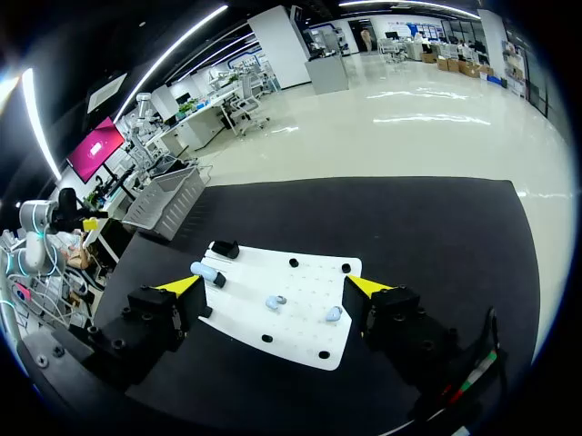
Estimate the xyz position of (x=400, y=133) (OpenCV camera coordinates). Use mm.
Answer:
(1221, -800, 1550)

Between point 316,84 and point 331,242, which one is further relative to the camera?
point 316,84

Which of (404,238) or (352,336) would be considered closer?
(352,336)

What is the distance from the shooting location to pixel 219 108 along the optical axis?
383.8cm

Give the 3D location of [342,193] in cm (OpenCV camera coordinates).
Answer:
(11.7, -3.4, 34.7)

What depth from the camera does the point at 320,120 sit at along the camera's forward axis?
7.906 feet

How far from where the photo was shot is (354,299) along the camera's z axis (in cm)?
9.4

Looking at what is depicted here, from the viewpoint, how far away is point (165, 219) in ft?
1.481

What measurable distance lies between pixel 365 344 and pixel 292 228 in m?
0.226

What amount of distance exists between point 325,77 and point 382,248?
12.942 feet

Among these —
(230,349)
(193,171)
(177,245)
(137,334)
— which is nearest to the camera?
(137,334)

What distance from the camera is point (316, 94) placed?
338.6cm

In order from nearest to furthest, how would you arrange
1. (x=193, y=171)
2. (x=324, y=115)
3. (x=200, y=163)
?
(x=193, y=171), (x=324, y=115), (x=200, y=163)

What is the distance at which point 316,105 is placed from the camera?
2.894m

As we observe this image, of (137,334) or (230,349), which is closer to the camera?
(137,334)

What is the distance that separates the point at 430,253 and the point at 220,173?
252.0cm

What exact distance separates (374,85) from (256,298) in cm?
396.4

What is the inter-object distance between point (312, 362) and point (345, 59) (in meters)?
6.881

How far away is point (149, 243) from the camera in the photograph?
1.682 ft

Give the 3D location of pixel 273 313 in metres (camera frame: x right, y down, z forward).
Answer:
(-0.009, 0.143, 0.244)

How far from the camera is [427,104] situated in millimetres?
1712

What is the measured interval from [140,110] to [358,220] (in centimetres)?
299.6

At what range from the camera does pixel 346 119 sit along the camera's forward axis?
2.173 metres
